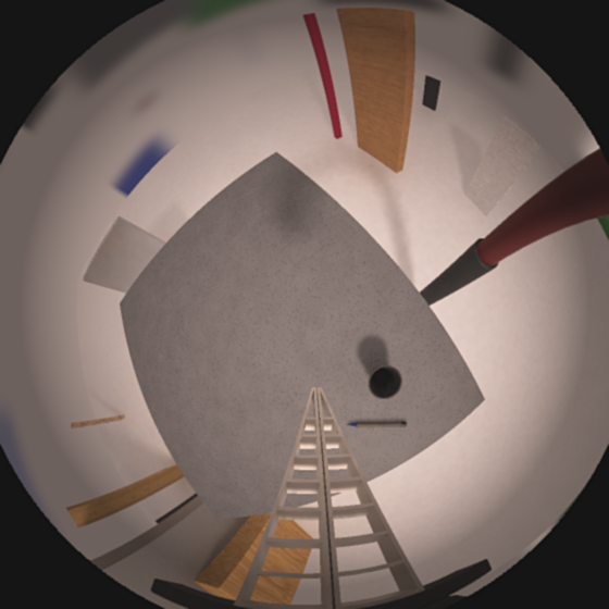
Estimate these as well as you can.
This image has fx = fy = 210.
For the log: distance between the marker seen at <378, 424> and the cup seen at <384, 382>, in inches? approximately 3.9 inches
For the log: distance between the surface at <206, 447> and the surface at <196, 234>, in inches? approximately 28.0 inches
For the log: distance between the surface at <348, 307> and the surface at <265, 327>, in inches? approximately 8.2 inches
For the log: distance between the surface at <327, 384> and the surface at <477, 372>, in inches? approximately 51.8 inches
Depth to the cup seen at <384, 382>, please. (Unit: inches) approximately 16.4 inches
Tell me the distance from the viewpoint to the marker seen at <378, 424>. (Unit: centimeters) approximately 39.2 centimeters
